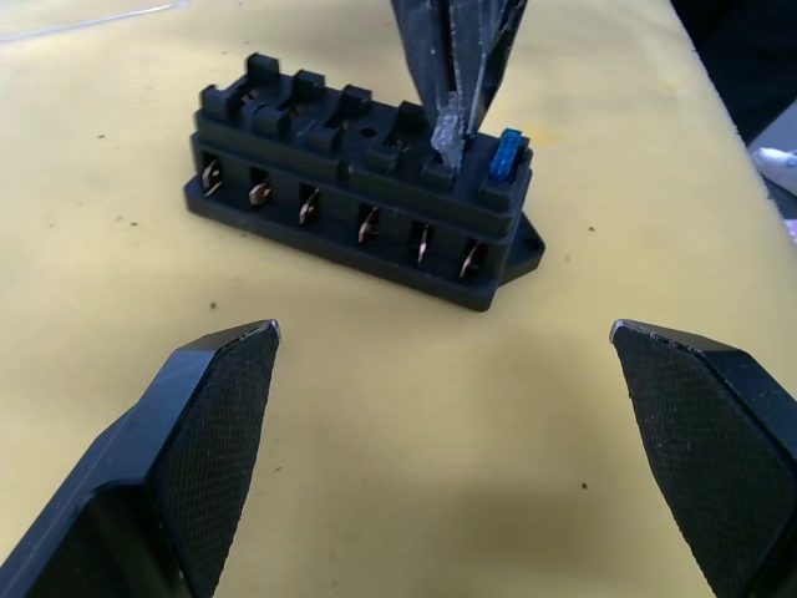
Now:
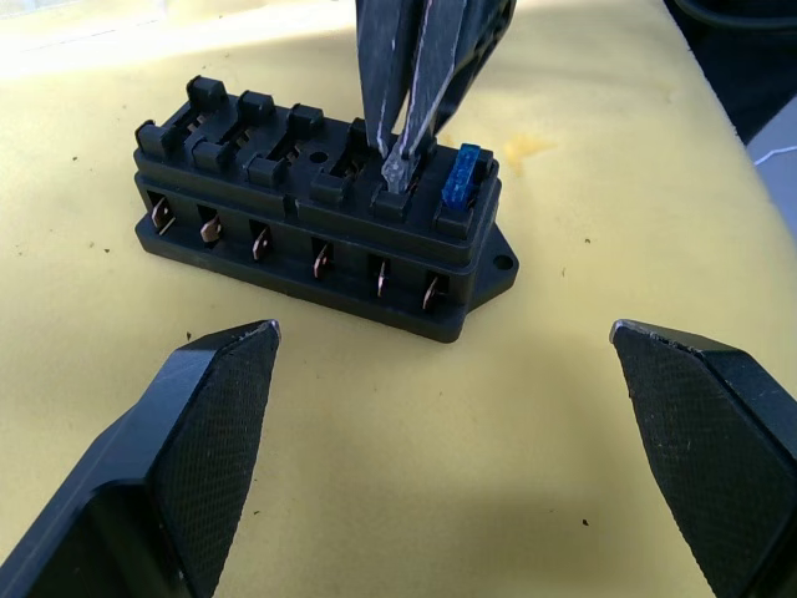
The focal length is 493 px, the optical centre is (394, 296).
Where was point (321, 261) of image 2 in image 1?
[367, 226]
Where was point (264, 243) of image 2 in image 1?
[311, 208]
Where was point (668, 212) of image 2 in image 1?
[672, 204]
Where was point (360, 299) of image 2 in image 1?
[400, 265]
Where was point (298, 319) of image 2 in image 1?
[337, 284]
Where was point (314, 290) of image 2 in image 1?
[355, 256]
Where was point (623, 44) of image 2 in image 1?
[632, 42]
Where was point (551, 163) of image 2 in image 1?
[567, 152]
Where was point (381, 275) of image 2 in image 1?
[423, 242]
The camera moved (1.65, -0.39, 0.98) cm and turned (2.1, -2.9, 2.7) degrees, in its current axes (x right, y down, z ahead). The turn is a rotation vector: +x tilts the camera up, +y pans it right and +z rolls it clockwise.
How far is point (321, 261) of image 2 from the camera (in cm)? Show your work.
Match in image 1: (367, 226)
Lens distortion: small
With the camera's turn undone = (367, 226) rotated by (-2.1, 2.9, -2.7) degrees = (389, 245)
Parallax in x = 389 - 321 = 68 px
Pixels from centre = 389 - 394 = -5 px
Depth = (focal length * move right - pixels from centre * move ahead) / parallax = (493 * 1.65 - (-5) * 0.98) / 68 = (813.45 - (-4.9)) / 68 = 818.35 / 68 = 12.0 cm
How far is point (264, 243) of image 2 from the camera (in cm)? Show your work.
Match in image 1: (311, 208)
Lens distortion: small
With the camera's turn undone = (311, 208) rotated by (-2.1, 2.9, -2.7) degrees = (333, 230)
Parallax in x = 333 - 264 = 69 px
Pixels from centre = 333 - 394 = -61 px
Depth = (focal length * move right - pixels from centre * move ahead) / parallax = (493 * 1.65 - (-61) * 0.98) / 69 = (813.45 - (-59.78)) / 69 = 873.23 / 69 = 12.7 cm
